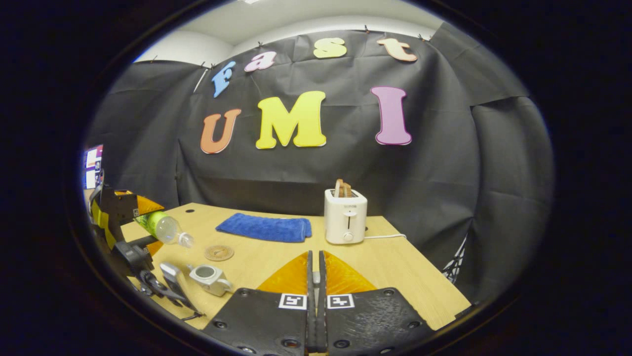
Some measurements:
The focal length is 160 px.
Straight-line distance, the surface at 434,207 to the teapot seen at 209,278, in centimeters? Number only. 78.5
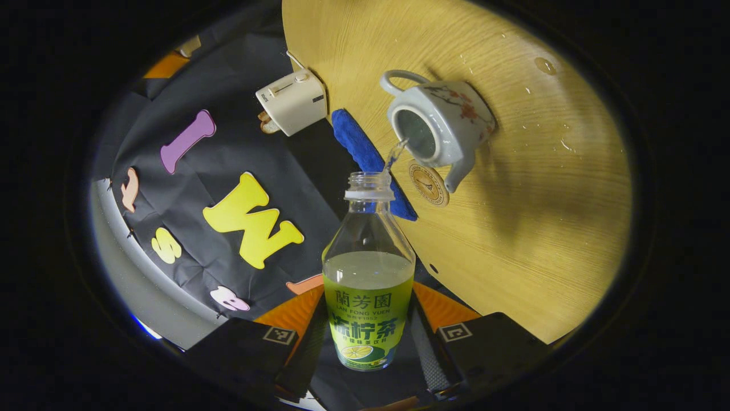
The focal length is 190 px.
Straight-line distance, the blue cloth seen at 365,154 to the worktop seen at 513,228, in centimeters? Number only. 34.8
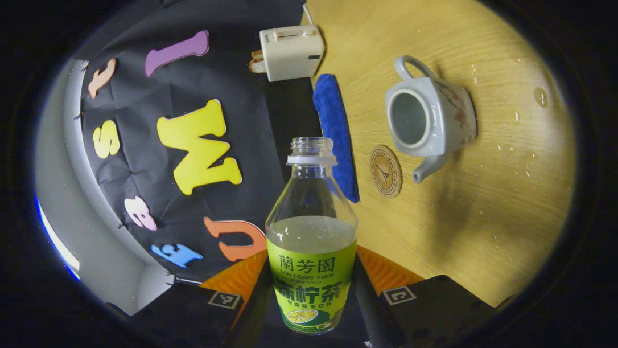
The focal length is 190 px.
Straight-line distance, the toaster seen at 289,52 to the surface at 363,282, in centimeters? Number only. 43.7
